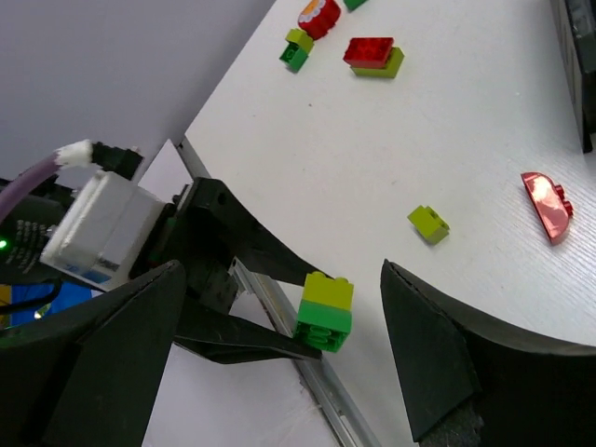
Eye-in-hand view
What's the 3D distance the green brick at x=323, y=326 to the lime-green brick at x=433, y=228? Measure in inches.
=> roughly 7.6 inches
